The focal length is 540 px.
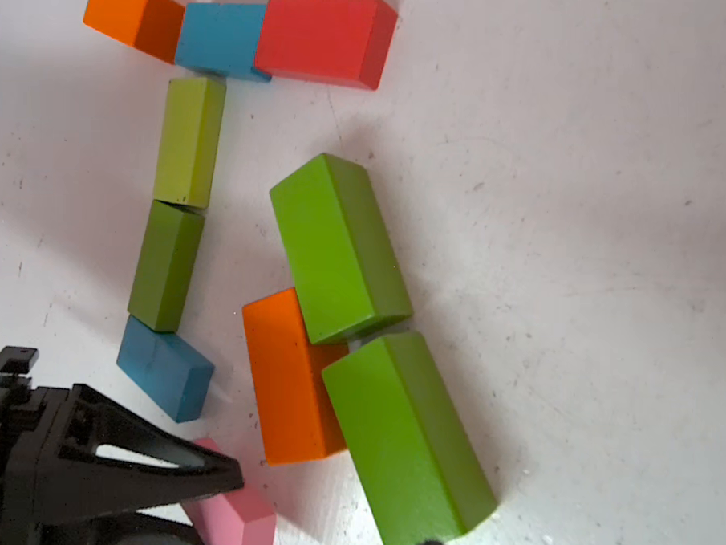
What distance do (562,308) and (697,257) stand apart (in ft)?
0.123

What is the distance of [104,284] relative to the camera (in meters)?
0.320

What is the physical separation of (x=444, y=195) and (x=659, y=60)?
73 mm

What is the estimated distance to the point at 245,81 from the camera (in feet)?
0.859

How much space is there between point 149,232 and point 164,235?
0.013 meters

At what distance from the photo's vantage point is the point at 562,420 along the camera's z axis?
18.2 cm

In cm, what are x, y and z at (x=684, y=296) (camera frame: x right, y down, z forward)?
(8.8, 0.6, 16.7)

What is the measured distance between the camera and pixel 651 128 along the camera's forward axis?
0.568 feet

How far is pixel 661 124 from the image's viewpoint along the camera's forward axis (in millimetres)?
172

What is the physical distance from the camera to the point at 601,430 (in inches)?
6.95

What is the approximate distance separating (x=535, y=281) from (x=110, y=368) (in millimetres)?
250

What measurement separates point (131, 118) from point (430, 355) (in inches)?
9.20

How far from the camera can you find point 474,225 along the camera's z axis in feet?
0.653

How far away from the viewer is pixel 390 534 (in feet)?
0.585

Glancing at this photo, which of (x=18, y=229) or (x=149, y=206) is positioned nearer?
(x=149, y=206)

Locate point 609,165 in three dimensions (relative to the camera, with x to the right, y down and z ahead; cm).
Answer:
(7.4, -3.1, 17.8)

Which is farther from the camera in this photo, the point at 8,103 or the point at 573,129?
the point at 8,103

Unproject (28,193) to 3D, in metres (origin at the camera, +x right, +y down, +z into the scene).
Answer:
(-0.257, -0.057, 0.379)

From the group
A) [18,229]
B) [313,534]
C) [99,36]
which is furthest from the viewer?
[18,229]

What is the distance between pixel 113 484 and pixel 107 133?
8.74 inches

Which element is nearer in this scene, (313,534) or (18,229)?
(313,534)

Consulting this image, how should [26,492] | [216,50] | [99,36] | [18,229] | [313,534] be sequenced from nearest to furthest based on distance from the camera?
[26,492]
[313,534]
[216,50]
[99,36]
[18,229]

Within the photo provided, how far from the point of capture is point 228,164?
0.878ft
